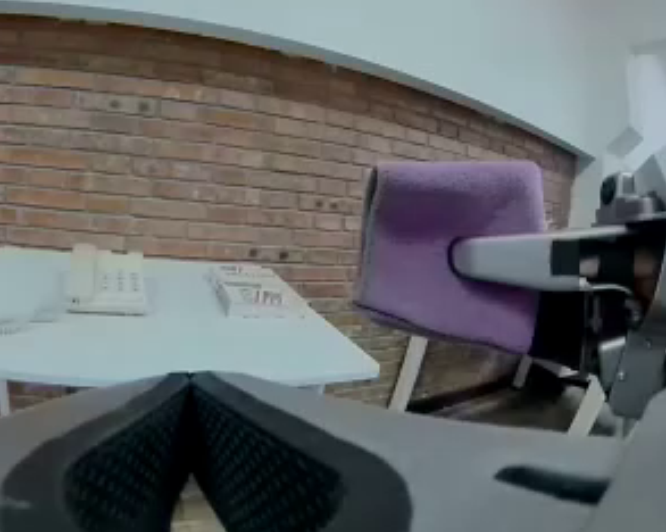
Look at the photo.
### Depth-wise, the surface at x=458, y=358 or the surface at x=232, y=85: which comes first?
surface at x=232, y=85

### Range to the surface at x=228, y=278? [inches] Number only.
31

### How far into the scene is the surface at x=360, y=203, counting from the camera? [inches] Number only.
50

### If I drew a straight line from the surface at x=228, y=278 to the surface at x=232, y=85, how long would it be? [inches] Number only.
23

